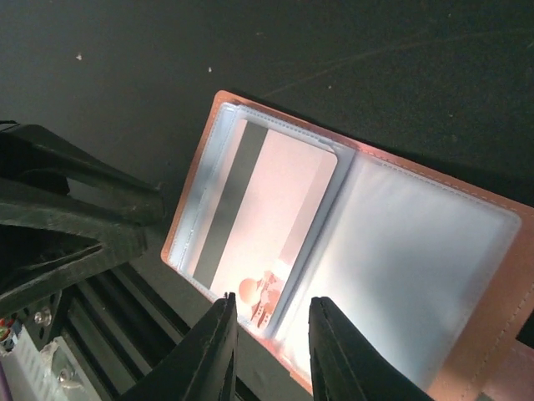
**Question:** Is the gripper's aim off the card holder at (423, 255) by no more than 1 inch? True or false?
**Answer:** False.

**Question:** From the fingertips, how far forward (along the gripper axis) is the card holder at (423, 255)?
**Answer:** Around 24 millimeters.

